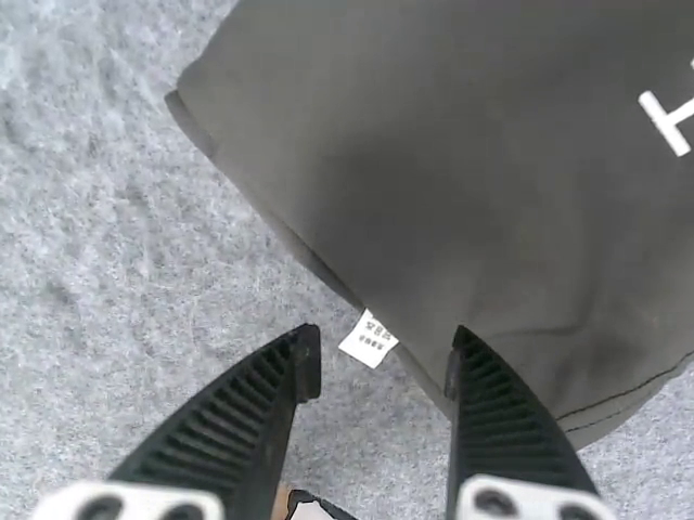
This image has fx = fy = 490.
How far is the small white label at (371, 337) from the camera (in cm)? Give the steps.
Real span ≈ 1.2 cm
Edges: (355, 358), (382, 325)
Apparent span = √((382 - 355)² + (358 - 325)²) = 43 px
Distance from the camera = focal length · real span / apparent span = 490 · 1.2 / 43 = 13.7 cm
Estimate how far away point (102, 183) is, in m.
0.182
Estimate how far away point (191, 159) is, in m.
0.179
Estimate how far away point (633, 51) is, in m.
0.119
